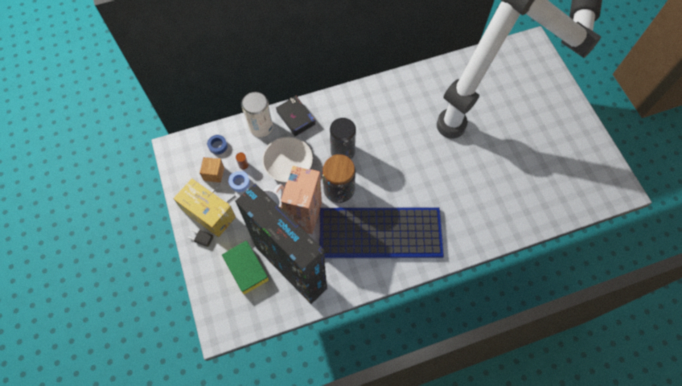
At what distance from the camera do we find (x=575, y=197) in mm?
1401

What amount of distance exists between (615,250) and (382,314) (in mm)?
906

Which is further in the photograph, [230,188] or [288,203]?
[230,188]

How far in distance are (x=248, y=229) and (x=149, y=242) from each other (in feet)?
3.283

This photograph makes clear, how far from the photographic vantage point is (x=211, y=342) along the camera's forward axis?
49.37 inches

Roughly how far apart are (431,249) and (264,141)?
0.523 meters

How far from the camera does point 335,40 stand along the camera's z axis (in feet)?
5.777

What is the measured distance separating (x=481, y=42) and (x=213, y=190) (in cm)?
74.3

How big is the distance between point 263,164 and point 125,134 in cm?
109.1

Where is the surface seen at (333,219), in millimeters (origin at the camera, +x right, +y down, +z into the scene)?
(-19, 67, 1358)

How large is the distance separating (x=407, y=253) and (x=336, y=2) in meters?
0.779

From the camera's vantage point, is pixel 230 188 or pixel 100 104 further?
pixel 100 104

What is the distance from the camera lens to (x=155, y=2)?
1386 millimetres

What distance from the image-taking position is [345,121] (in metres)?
1.350

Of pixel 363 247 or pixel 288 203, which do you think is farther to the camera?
pixel 363 247

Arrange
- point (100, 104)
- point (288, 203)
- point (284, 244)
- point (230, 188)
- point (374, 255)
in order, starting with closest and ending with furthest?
point (284, 244) → point (288, 203) → point (374, 255) → point (230, 188) → point (100, 104)

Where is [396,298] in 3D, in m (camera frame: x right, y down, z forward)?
(0.200, 0.379, 1.969)

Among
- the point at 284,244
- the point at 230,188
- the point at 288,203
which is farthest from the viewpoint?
the point at 230,188

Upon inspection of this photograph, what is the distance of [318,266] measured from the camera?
1.086 metres

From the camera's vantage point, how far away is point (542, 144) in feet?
4.800

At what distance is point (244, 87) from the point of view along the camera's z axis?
5.951 ft

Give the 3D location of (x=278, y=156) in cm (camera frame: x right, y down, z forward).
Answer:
(-16.4, -9.6, 144.4)

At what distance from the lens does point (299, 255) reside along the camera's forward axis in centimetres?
102.6
